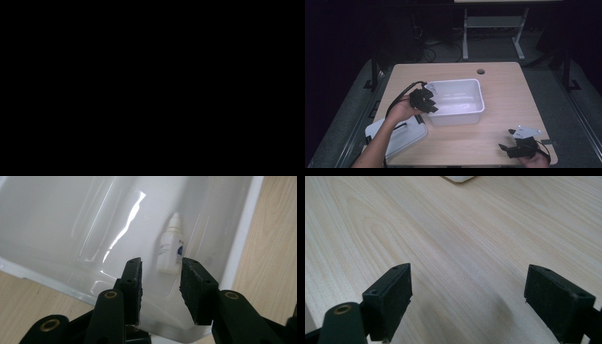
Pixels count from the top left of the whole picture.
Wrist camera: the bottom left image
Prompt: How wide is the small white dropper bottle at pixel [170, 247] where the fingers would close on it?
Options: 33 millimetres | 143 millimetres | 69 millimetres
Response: 33 millimetres

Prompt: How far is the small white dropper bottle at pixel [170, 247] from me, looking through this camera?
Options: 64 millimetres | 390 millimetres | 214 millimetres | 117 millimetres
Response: 214 millimetres

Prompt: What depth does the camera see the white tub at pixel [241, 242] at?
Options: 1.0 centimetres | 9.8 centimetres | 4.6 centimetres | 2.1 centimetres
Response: 9.8 centimetres

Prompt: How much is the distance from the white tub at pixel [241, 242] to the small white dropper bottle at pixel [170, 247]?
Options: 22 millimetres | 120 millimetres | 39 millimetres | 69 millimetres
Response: 120 millimetres

